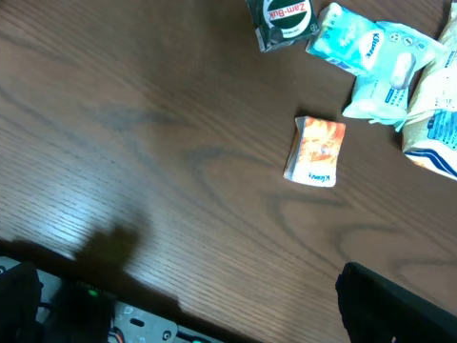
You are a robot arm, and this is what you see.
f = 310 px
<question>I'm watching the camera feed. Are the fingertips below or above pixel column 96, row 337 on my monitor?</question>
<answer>The fingertips appear above pixel column 96, row 337 in the image.</answer>
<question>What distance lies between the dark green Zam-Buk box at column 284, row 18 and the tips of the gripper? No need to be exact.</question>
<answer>Close to 32 centimetres.</answer>
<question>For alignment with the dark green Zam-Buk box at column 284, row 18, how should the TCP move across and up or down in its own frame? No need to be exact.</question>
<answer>Move 10 centimetres to the right and 8 centimetres up.</answer>
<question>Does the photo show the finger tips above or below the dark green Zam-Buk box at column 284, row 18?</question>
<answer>In the photo, the finger tips are below the dark green Zam-Buk box at column 284, row 18.</answer>
